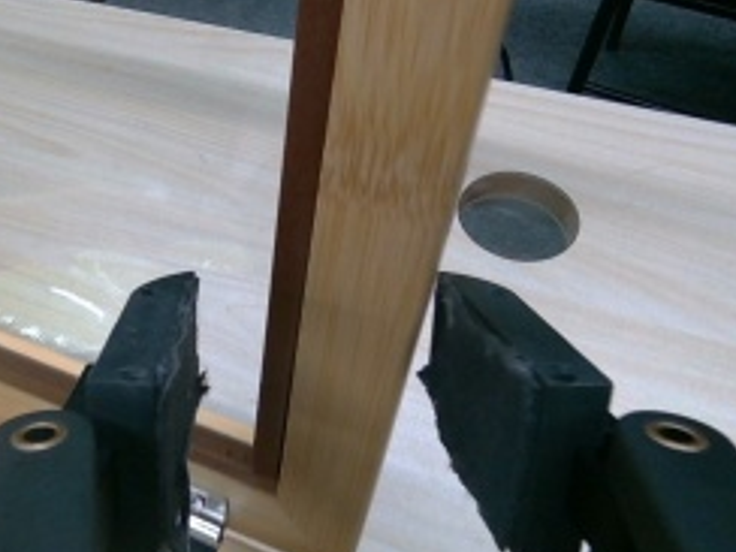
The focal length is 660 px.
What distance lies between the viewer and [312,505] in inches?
5.08

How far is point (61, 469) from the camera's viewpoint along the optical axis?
2.27 inches

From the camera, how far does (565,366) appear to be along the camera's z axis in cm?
7.8

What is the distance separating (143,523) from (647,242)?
10.40 inches

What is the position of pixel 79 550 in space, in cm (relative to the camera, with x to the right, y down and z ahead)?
(-2.3, 2.2, 4.8)

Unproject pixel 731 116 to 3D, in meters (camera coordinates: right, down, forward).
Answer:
(0.635, -0.285, 1.285)

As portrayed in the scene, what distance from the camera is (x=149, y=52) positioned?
1.141ft

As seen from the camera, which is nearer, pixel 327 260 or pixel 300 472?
pixel 327 260

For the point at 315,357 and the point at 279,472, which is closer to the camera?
the point at 315,357

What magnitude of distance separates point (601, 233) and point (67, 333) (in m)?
0.22

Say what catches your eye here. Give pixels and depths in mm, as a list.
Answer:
- lid (387, 206): 91 mm

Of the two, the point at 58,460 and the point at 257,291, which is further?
the point at 257,291

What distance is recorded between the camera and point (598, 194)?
0.998ft

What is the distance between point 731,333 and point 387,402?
0.690ft

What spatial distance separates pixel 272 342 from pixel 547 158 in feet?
0.77

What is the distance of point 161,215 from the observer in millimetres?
282

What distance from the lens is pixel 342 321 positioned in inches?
4.07

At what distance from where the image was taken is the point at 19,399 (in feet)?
0.46
